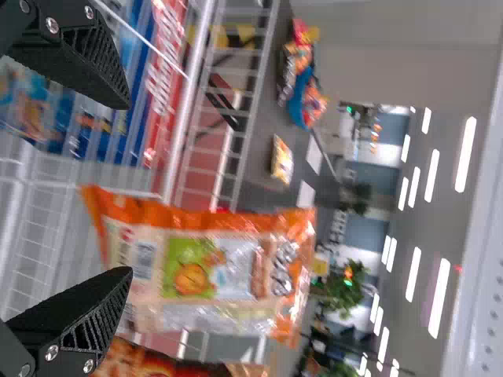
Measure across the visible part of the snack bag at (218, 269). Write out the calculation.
Real size ≈ 20.5 cm
Edge pixels: (102, 257), (308, 279)
Apparent size = √((308 − 102)² + (279 − 257)²) = 207 px
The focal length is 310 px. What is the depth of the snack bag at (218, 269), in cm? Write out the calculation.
Distance from the camera = focal length × real size / apparent size = 310 × 20.5 / 207 = 30.7 cm
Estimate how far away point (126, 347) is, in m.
0.309
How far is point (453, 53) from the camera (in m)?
1.408
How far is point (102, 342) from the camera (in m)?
0.117
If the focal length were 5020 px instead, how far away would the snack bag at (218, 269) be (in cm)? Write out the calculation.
Distance from the camera = focal length × real size / apparent size = 5020 × 20.5 / 207 = 497.1 cm
